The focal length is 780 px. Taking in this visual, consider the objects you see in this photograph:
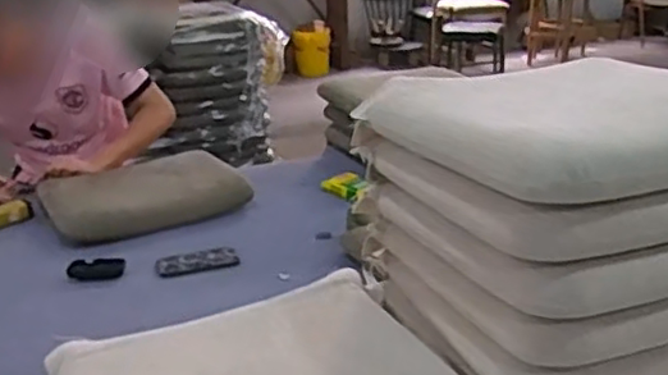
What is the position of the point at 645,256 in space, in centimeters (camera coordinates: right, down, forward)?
(33.7, 7.5, 81.8)

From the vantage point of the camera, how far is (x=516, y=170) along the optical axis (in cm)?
76.7

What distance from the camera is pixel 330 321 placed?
105.1 centimetres

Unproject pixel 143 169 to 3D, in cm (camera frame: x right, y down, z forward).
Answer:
(-48.1, -4.5, 202.5)

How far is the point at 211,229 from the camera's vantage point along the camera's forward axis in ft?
5.88

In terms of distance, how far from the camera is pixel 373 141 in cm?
110.1

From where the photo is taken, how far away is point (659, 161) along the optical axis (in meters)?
0.77

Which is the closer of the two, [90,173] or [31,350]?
[31,350]

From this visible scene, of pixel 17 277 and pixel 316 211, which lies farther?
pixel 316 211

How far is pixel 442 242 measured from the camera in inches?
37.87

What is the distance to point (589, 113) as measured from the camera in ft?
2.77

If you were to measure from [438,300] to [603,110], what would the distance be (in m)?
0.33

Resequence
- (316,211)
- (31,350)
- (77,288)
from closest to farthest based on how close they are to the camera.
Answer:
(31,350), (77,288), (316,211)

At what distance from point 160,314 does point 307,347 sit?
586 mm

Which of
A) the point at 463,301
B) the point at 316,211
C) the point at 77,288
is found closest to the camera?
the point at 463,301

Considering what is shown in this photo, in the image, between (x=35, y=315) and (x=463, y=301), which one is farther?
(x=35, y=315)

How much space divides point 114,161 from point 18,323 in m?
0.72

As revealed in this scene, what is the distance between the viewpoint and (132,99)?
7.378ft

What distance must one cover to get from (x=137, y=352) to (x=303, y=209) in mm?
938

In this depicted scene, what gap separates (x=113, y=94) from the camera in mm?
2189

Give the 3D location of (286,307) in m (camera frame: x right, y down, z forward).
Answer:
(-0.067, 0.169, 1.100)

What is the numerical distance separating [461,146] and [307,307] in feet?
1.22

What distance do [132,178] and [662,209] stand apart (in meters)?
1.46
